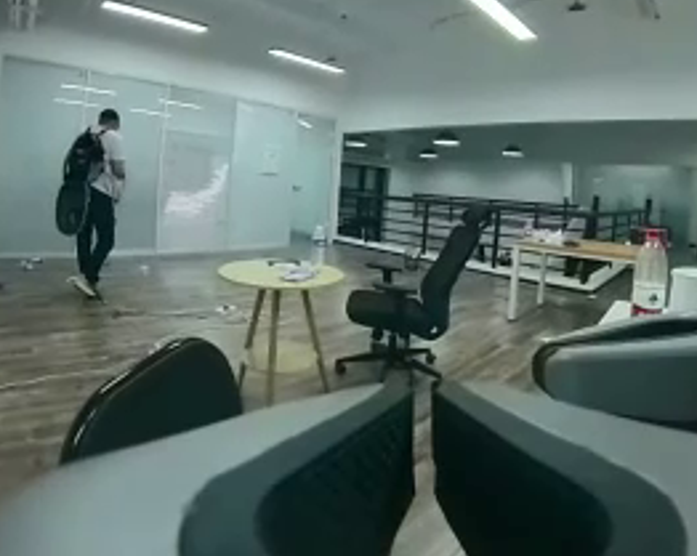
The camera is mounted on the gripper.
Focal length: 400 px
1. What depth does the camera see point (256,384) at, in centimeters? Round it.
~223 centimeters.
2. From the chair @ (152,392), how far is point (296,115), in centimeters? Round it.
~618 centimeters.
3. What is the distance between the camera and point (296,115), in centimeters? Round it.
~605 centimeters.
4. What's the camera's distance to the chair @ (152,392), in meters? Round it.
~0.53 meters.
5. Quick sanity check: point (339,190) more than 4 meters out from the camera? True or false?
True.
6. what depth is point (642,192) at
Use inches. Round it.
~163 inches.
